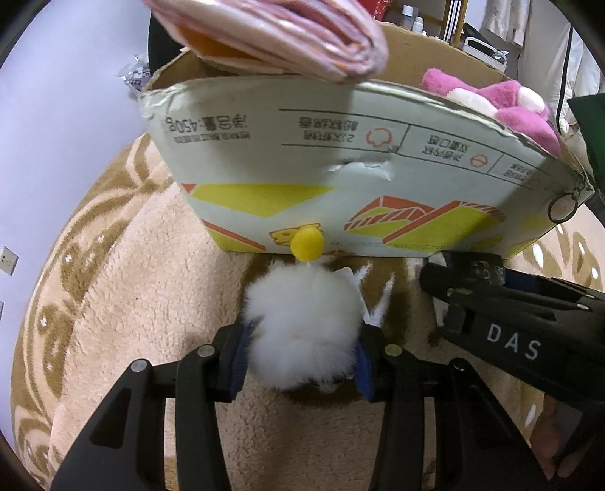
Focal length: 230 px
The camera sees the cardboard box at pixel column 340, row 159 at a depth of 0.069m.
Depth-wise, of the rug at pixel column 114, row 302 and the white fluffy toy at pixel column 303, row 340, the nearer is the white fluffy toy.
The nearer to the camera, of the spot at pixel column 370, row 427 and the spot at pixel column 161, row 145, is the spot at pixel column 161, row 145.
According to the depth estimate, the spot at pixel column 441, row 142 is 0.057m from the camera.
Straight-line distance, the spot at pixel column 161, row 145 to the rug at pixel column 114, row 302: 0.124m.
